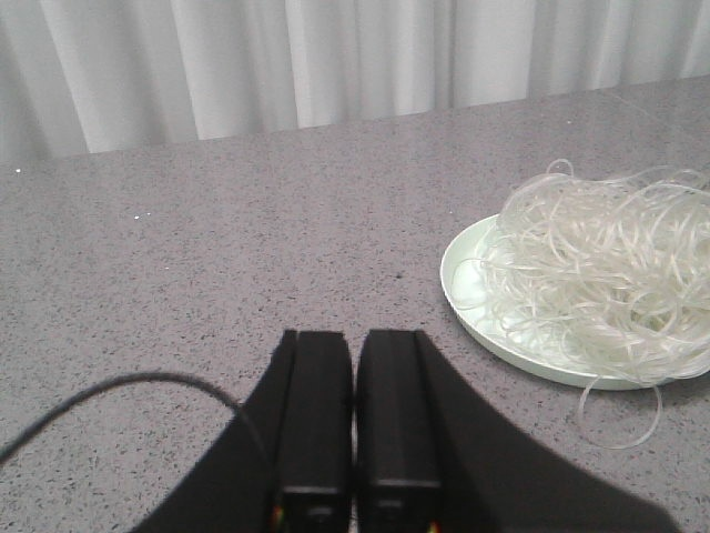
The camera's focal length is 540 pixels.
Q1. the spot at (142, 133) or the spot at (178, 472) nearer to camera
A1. spot at (178, 472)

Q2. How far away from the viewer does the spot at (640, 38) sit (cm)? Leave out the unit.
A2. 72.7

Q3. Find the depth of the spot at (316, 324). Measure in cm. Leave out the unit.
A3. 37.6

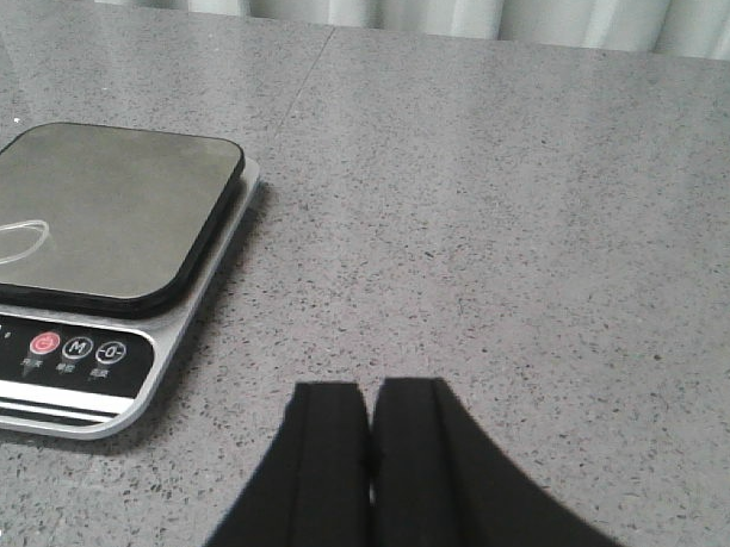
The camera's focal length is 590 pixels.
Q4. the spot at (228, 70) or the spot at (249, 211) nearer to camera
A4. spot at (249, 211)

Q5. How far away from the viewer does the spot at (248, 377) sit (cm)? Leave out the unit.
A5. 27.1

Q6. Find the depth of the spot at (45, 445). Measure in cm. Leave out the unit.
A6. 24.0

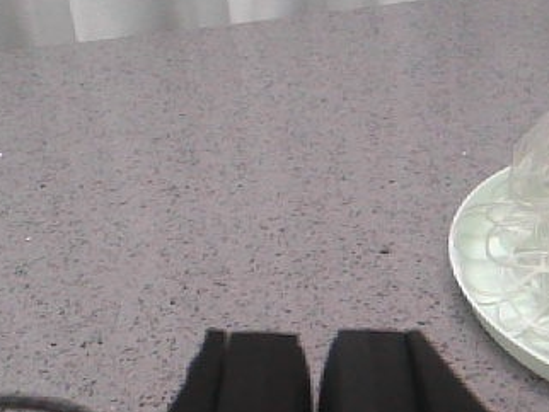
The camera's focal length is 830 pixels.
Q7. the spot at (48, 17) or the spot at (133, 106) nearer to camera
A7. spot at (133, 106)

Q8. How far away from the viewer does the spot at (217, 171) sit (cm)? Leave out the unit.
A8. 49.4

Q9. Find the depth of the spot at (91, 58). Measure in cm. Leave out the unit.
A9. 65.7

